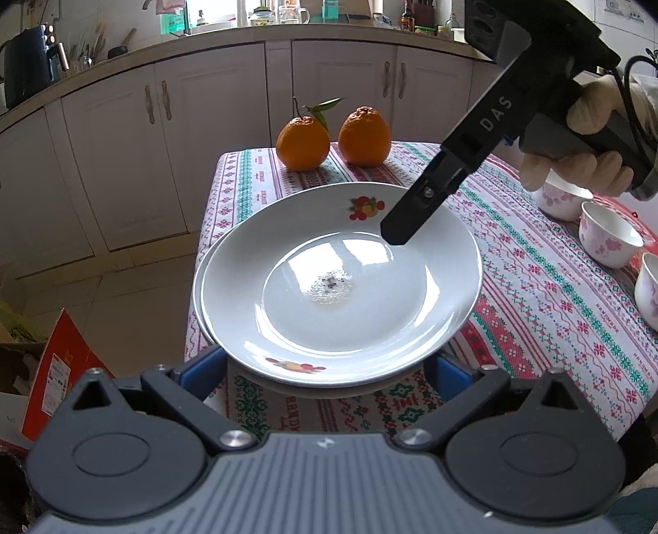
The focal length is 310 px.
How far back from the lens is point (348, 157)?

435 millimeters

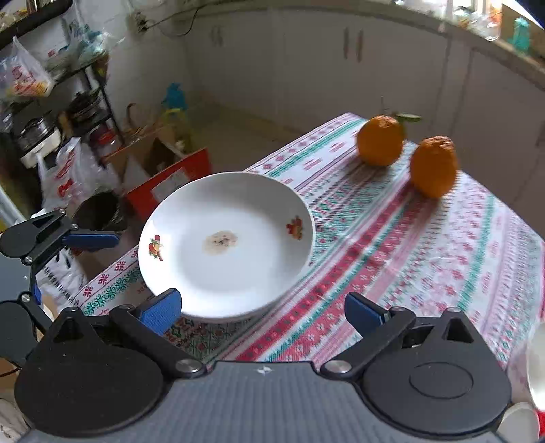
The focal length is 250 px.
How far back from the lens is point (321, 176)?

360 millimeters

